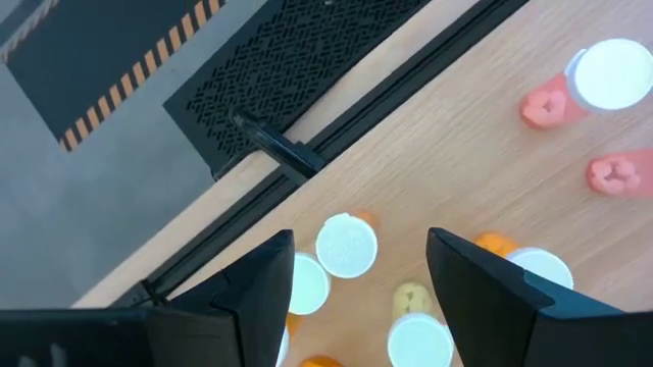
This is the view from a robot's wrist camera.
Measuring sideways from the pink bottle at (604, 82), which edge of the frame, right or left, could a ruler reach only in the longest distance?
left

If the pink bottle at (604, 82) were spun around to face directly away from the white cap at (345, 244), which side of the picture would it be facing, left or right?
right

